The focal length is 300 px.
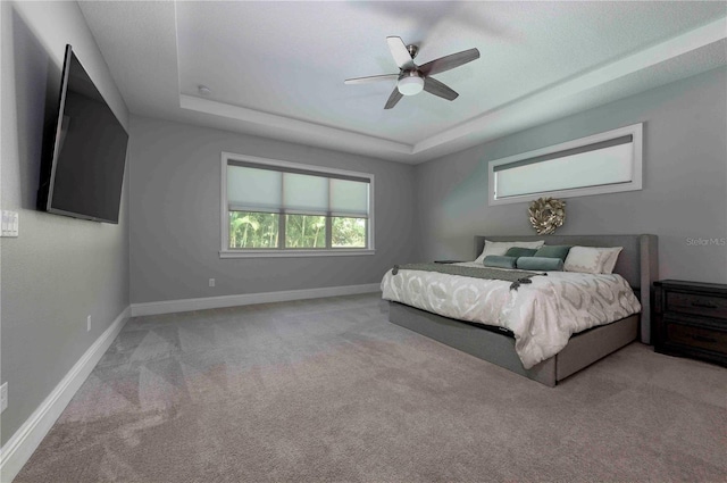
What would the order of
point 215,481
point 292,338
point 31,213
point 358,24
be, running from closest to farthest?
1. point 215,481
2. point 31,213
3. point 358,24
4. point 292,338

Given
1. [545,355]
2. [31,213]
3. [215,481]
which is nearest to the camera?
[215,481]

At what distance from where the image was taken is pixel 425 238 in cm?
637

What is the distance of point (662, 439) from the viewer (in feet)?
5.08

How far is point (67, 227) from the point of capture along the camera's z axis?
1.99 m

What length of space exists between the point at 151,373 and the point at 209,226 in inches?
104

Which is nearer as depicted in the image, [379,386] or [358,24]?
[379,386]

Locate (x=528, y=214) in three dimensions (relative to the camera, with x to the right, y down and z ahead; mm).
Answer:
(2407, -397, 4406)

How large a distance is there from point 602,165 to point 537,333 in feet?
9.23

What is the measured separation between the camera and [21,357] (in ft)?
4.61

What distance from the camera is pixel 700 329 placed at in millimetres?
2555

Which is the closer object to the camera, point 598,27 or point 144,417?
point 144,417

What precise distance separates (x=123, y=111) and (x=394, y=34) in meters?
3.30

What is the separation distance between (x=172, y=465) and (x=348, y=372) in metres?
1.23

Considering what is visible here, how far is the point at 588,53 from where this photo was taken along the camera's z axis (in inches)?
116

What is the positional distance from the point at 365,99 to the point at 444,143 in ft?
6.05

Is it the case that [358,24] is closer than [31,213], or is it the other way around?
[31,213]

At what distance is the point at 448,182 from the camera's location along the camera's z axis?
5.79 m

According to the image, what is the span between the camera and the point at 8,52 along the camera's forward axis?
4.46ft

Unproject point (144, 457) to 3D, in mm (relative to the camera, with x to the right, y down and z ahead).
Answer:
(-1024, 1011, 1417)

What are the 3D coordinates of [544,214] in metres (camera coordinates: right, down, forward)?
(2.49, -0.37, 4.15)

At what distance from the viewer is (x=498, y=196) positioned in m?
4.93

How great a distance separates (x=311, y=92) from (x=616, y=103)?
11.9 feet
